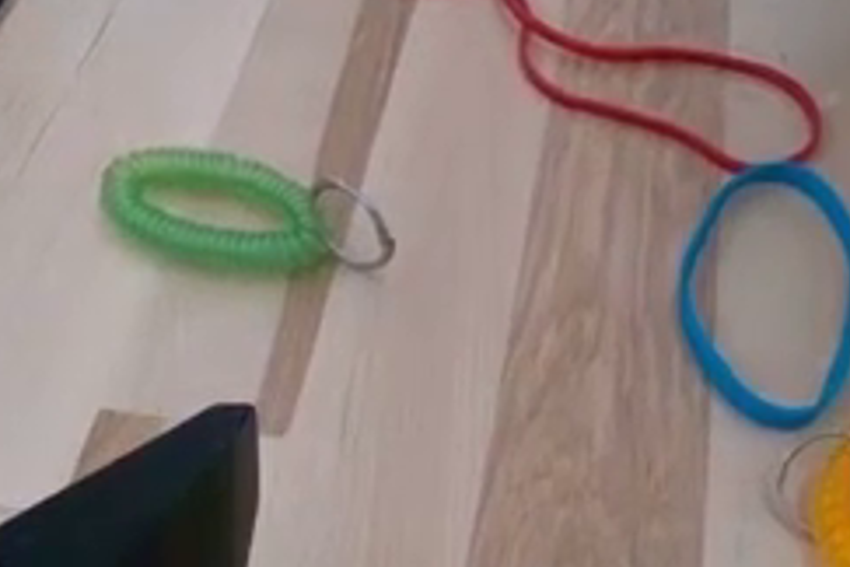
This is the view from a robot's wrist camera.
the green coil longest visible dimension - 2.2 in
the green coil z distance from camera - 10.8 in
